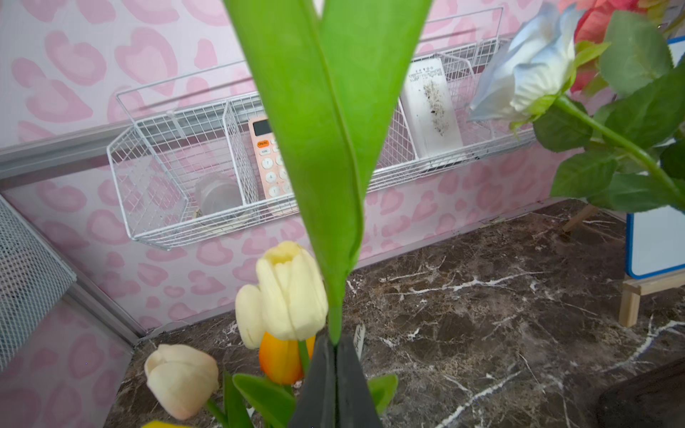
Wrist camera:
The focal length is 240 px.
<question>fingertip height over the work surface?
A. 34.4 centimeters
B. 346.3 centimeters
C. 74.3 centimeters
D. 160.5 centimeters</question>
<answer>A</answer>
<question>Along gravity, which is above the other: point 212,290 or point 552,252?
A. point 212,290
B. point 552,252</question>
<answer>A</answer>
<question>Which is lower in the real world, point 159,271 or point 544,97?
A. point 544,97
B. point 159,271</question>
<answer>B</answer>
